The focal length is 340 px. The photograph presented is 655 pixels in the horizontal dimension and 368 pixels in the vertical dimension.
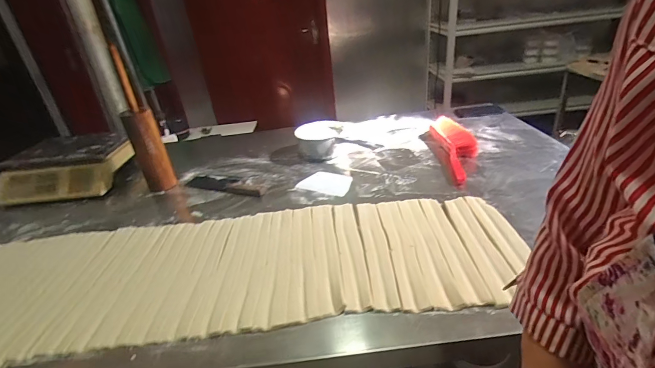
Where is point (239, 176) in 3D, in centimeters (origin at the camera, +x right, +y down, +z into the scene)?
(-27.4, -2.4, 107.2)

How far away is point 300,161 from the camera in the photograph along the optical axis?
1.103 meters

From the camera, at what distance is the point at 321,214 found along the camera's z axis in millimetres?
836

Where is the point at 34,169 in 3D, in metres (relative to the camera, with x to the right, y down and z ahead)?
(-0.938, -0.046, 1.102)

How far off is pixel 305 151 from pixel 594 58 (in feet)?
6.540

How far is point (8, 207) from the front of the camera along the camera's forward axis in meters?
1.076

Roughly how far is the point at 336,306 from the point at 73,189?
3.127ft

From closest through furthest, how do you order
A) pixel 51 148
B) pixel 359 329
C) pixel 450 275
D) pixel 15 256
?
pixel 359 329 < pixel 450 275 < pixel 15 256 < pixel 51 148

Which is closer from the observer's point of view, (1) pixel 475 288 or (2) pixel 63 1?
(1) pixel 475 288

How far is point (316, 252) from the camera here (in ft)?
2.384

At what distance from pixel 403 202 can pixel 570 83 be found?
205.2 cm

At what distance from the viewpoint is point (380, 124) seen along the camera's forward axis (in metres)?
1.350

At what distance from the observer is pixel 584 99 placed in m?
2.253

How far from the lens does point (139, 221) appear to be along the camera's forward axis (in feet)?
3.119

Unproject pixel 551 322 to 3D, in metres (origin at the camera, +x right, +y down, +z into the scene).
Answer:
(0.209, 0.130, 0.322)

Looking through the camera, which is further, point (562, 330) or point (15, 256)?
point (15, 256)

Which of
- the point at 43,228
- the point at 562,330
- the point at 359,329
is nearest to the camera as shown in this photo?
the point at 562,330

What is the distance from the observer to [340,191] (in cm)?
93.1

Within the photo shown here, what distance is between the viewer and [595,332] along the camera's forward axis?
0.230m

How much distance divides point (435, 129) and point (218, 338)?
37.24 inches

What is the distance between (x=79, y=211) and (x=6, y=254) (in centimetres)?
20.8

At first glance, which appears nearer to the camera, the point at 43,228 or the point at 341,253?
the point at 341,253

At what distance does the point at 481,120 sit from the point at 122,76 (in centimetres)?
117.1
